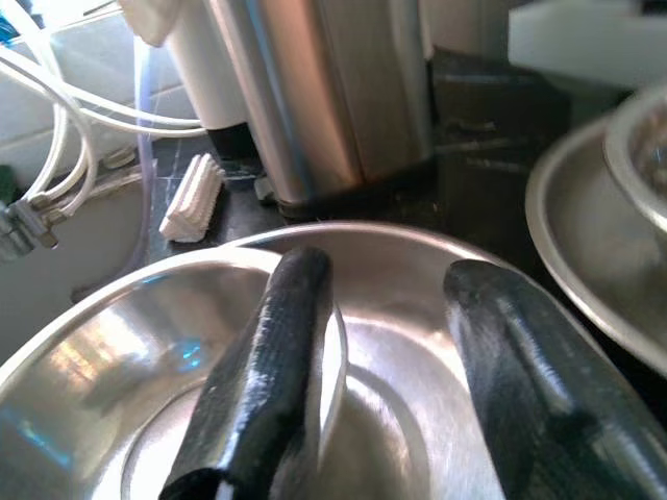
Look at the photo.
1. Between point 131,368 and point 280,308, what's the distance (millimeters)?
127 millimeters.
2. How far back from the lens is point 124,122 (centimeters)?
37.1 centimeters.
